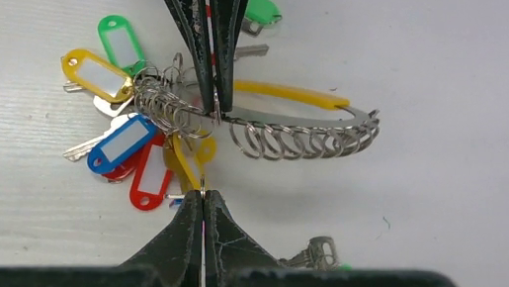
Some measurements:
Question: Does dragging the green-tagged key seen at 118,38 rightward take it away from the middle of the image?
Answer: no

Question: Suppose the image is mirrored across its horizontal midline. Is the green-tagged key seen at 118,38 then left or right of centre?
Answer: left

